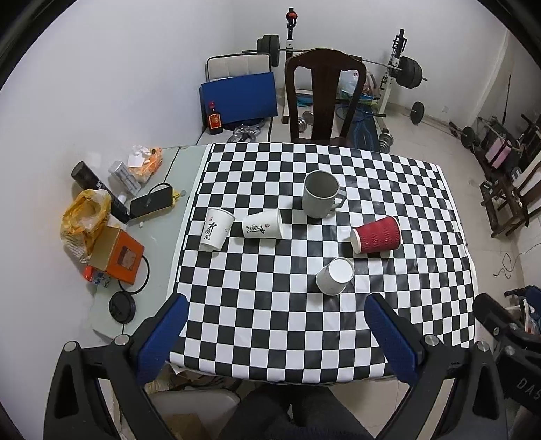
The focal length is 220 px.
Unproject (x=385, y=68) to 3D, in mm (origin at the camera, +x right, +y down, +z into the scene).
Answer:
(1177, -1604, 1600)

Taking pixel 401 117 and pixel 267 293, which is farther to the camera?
pixel 401 117

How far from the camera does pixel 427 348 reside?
0.056 metres

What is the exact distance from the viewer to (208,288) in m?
0.461

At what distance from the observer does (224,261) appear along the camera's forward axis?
0.492 m

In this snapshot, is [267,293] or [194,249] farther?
[194,249]

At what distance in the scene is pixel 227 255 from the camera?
1.638 feet

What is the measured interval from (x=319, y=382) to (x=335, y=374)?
0.120 ft

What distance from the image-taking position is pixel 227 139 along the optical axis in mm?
1145

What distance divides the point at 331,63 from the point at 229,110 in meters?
0.620

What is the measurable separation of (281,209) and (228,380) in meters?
0.896

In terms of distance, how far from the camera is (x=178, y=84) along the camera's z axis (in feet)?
2.626

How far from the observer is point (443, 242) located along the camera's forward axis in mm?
488

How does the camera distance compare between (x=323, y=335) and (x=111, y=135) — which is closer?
(x=323, y=335)

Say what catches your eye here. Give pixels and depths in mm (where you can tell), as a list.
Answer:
- orange box [118,255]: 414 mm
- red ribbed cup [377,235]: 437 mm
- grey mug [320,194]
- side table [148,239]: 533 mm
- dark wooden chair [324,99]: 945 mm
- checkered table [273,327]: 415 mm

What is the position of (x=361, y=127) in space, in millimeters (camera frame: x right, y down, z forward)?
(763, -789, 1600)

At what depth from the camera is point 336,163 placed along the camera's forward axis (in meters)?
0.631

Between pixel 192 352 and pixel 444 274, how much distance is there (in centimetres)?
67.3
